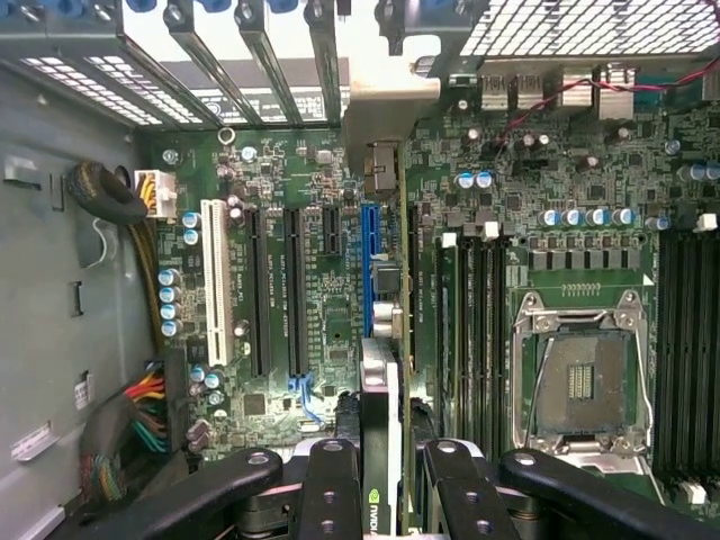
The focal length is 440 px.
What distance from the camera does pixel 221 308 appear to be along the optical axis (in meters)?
0.228

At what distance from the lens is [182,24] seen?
0.415 ft

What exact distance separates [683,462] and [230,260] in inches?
10.98

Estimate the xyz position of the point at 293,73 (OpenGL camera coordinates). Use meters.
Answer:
(-0.025, 0.075, -0.164)

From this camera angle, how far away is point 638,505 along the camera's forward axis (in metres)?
0.081

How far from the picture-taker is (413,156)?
23.7 cm

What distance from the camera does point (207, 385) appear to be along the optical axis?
23.5cm

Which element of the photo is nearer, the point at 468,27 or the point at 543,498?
the point at 543,498

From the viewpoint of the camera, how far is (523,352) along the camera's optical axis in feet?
0.801

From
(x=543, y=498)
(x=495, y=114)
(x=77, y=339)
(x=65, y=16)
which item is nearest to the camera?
(x=543, y=498)

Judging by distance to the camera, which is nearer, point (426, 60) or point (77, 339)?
point (426, 60)

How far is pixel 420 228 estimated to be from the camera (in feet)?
0.785

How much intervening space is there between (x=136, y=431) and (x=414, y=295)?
5.96 inches

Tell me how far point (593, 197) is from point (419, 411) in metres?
0.168

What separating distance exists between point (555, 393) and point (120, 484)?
0.219 meters

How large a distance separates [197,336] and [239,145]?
105 mm

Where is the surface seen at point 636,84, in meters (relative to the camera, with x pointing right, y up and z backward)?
(0.143, 0.098, -0.226)

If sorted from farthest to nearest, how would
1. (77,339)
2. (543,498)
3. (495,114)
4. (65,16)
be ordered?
(495,114) > (77,339) > (65,16) > (543,498)

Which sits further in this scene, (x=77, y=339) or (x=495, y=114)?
(x=495, y=114)

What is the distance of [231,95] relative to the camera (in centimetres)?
18.3

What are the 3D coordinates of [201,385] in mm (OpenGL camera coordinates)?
(-84, -59, -236)

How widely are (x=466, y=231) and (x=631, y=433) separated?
0.153 metres

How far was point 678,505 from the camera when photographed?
0.841 ft
